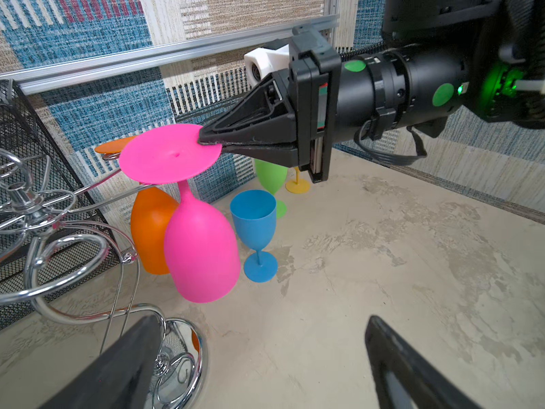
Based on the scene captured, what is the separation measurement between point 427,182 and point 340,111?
0.667 metres

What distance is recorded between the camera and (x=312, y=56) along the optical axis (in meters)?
0.139

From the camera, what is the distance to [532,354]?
37.6 centimetres

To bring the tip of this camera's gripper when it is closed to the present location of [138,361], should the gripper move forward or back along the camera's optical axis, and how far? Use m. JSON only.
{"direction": "back", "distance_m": 0.021}

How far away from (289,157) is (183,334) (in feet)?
1.206

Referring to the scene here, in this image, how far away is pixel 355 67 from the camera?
0.546ft

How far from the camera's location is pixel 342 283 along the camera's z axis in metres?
0.474

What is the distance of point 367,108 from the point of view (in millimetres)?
166

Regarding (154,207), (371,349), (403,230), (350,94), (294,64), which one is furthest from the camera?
(403,230)

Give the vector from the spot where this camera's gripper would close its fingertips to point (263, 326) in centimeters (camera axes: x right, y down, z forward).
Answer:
(-1.1, 15.6, 32.2)

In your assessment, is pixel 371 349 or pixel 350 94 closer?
pixel 371 349

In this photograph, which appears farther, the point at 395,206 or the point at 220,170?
the point at 220,170

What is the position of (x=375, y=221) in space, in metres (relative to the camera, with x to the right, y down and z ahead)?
(0.256, 0.039, 0.593)

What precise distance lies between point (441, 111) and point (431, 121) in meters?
0.014

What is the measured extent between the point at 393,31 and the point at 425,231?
0.513 m

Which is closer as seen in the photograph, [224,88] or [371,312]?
[371,312]

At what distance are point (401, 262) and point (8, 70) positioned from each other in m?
0.772

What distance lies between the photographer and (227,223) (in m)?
0.242

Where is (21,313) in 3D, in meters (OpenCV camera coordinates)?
(-0.519, 0.212, 0.447)

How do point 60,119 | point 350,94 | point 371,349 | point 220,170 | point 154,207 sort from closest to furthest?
1. point 371,349
2. point 350,94
3. point 154,207
4. point 60,119
5. point 220,170

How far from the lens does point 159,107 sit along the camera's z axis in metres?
0.508

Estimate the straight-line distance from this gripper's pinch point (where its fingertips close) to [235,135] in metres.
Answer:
0.124

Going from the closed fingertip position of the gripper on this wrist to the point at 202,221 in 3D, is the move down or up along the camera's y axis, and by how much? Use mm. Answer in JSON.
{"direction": "up", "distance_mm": 34}

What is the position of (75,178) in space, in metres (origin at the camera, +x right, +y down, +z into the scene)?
(-0.381, -0.048, 0.418)

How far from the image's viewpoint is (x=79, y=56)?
0.379m

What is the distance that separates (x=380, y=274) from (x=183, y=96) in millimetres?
577

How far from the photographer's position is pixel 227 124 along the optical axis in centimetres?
18.6
